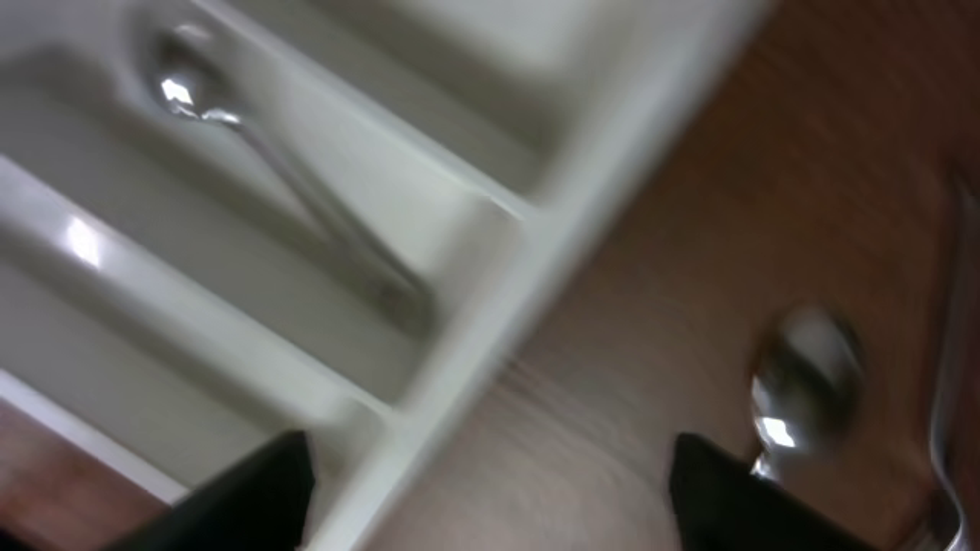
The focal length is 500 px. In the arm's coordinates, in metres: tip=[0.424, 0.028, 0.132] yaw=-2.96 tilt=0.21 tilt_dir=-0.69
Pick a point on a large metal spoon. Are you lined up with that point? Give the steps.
Large metal spoon: at (807, 377)
Spot straight below the gripper: (521, 302)
Offset right in the image ≈ 0.127 m
Offset up in the image ≈ -0.045 m
Image right, in the arm's axes = (cos(yaw), sin(yaw)) = (cos(-2.96), sin(-2.96)) = (-0.984, -0.181)
Image up, in the arm's axes = (-sin(yaw), cos(yaw)) = (0.181, -0.984)
Move = offset right * image right + offset up * image up = 0.127 * (-0.984, -0.181) + (-0.045) * (0.181, -0.984) = (-0.133, 0.021) m
New position = tip + move = (0.424, 0.028) + (-0.133, 0.021) = (0.291, 0.049) m
Distance to move = sqrt((-0.133)^2 + 0.021^2) = 0.135 m
Lined up (within 0.02 m)? 0.135 >= 0.02, so no
